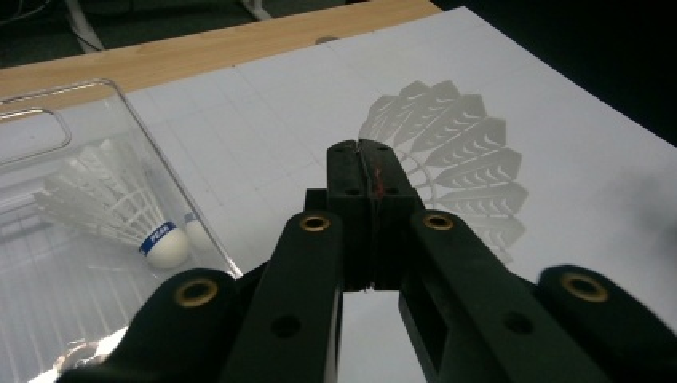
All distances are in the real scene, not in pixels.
[INFO] straight-line distance the spot at pixel (249, 110) to the spot at pixel (96, 229): 6.7 in
[INFO] estimated depth of the spot at pixel (66, 106): 11.5 in
[INFO] deeper object, the spot at pixel (249, 110) vs the spot at pixel (134, 238): the spot at pixel (249, 110)
[INFO] dist the spot at pixel (420, 35) to the spot at pixel (66, 106): 16.2 in
[INFO] depth of the spot at pixel (420, 35): 18.5 in
[INFO] farther from camera (the spot at pixel (96, 229) vs the spot at pixel (634, 96)): the spot at pixel (634, 96)
[INFO] the spot at pixel (409, 315) distance from lens: 3.2 in
